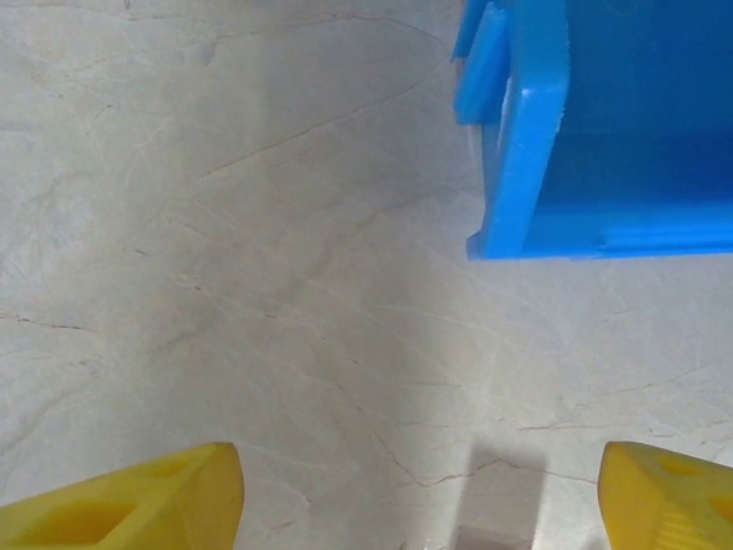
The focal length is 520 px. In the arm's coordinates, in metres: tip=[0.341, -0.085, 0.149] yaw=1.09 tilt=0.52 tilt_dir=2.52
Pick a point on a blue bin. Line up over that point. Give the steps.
Blue bin: at (656, 98)
Spot straight below the gripper: (394, 376)
Offset right in the picture ≈ 0.116 m
Offset up in the picture ≈ 0.120 m
Picture right, in the arm's axes = (cos(yaw), sin(yaw)) = (cos(1.09), sin(1.09)) = (0.462, 0.887)
Picture up, in the arm's axes = (-sin(yaw), cos(yaw)) = (-0.887, 0.462)
Move = offset right * picture right + offset up * picture up = 0.116 * (0.462, 0.887) + 0.120 * (-0.887, 0.462) = (-0.053, 0.158) m
Target = tip + move = (0.341, -0.085) + (-0.053, 0.158) = (0.288, 0.073) m
Length of the move = sqrt((-0.053)^2 + 0.158^2) = 0.167 m
Already lined up (within 0.02 m)? 0.167 >= 0.02, so no
